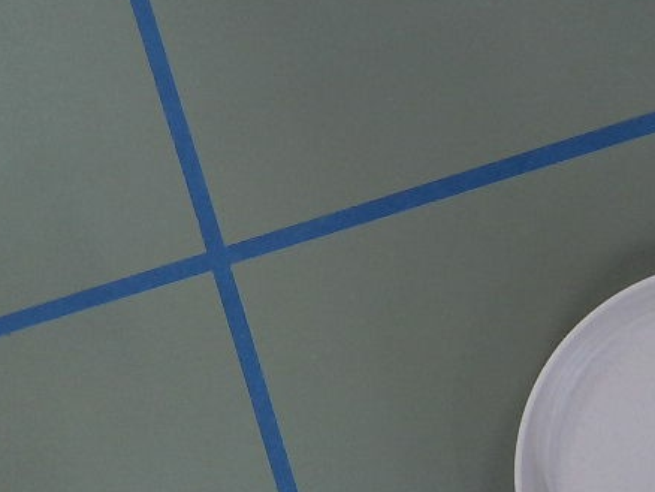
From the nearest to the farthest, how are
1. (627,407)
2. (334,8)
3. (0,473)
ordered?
(627,407)
(334,8)
(0,473)

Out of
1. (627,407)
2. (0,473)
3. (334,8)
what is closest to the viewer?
(627,407)

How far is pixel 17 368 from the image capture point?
37.1cm

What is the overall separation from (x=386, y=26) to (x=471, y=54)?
4.4 cm

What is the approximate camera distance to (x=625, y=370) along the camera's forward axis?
326mm

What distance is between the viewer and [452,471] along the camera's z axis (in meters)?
0.34

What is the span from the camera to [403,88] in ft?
1.14

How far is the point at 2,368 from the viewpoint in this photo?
0.37 metres

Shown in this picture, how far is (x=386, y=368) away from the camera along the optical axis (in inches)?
13.68

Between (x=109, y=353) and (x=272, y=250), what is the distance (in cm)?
10.1

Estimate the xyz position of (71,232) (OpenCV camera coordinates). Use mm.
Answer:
(-132, -7, 367)

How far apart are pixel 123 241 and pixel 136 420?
9.3 centimetres

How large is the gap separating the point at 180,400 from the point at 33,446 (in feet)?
0.27

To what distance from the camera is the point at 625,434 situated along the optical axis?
1.072 feet

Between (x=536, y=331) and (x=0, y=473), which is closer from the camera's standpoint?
(x=536, y=331)

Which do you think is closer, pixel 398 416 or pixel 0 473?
pixel 398 416

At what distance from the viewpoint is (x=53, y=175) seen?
0.37 metres

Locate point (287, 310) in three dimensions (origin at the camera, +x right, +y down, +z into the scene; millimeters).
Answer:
(-20, 33, 354)

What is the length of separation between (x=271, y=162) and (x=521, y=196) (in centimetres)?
12.6

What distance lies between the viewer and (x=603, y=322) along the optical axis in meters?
0.32

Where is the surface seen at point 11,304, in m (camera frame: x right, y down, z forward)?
(-0.165, 0.031, 0.372)

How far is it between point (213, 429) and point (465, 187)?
17.8 centimetres
